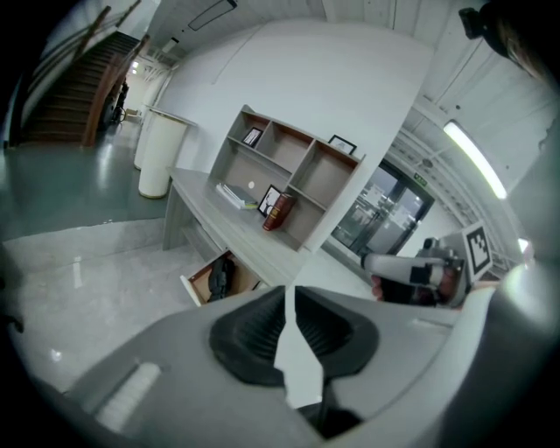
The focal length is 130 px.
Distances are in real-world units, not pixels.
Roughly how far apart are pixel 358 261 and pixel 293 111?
11.669 feet

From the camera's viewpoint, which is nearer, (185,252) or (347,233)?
(185,252)

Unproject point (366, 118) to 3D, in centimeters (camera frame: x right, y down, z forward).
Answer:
(49.0, -63.4, 59.8)

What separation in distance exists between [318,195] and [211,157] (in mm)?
1088

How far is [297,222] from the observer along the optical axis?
2.785 ft

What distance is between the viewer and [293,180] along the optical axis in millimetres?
725

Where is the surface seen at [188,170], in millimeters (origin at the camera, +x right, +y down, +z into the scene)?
(-721, -396, 819)

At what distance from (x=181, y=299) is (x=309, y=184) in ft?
3.913

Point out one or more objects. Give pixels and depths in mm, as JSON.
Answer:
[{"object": "open drawer", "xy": [194, 284], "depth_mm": 459}, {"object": "umbrella", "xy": [219, 278], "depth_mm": 430}]

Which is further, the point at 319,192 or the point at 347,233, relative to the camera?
the point at 347,233

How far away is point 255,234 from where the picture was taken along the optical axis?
2.130 feet

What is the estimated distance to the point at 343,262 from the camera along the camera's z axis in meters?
3.178

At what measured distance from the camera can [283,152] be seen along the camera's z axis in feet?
2.717

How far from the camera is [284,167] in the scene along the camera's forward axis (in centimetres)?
71.1

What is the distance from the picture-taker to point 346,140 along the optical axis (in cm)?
66.9

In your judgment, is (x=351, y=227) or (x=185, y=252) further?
(x=351, y=227)

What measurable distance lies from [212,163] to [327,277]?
2521 millimetres

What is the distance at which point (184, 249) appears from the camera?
1.065m
